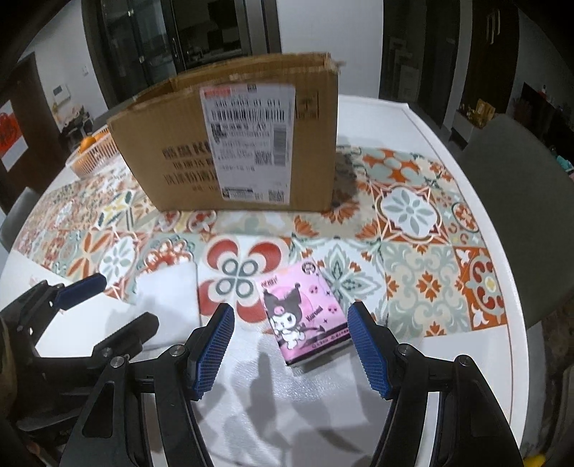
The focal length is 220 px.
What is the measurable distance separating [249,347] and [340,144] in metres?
0.311

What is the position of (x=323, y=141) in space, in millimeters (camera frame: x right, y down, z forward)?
(27, -84, 161)

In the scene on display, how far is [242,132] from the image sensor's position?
159 millimetres

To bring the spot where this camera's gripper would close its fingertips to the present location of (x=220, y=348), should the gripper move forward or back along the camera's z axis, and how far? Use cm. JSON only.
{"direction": "back", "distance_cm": 3.7}

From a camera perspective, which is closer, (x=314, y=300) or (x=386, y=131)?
(x=314, y=300)

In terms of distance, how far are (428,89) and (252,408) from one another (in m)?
3.459

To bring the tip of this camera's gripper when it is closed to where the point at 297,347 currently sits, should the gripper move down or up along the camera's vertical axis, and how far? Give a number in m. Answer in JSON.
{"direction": "down", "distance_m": 0.029}

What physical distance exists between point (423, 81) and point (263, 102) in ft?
11.435

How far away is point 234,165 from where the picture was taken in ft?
0.621

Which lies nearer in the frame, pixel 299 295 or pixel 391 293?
pixel 299 295

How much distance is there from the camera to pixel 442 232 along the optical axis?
21.0 centimetres

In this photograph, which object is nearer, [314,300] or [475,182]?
[314,300]

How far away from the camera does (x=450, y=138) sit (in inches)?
67.35

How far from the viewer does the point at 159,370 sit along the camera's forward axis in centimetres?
6.1

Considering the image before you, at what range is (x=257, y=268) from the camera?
0.665 ft

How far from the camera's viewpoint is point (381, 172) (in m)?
0.273

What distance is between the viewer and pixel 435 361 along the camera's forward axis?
67 millimetres

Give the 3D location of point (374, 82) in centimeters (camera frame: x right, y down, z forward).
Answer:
(50.7, -98.7, 98.5)

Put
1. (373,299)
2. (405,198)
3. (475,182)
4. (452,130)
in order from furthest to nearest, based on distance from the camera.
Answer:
(452,130)
(475,182)
(405,198)
(373,299)

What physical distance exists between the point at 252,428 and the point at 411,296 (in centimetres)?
17.2

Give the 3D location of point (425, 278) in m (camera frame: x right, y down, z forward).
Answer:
(0.128, 0.030, 0.181)

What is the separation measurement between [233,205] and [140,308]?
152 mm

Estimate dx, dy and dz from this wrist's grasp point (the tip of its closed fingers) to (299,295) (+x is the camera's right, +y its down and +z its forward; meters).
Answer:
(0.005, -0.003, 0.026)

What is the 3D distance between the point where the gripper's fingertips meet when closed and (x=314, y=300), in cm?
2.8

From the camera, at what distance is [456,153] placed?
1579 millimetres

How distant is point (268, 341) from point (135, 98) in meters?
0.308

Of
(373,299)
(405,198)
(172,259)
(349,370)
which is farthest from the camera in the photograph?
(405,198)
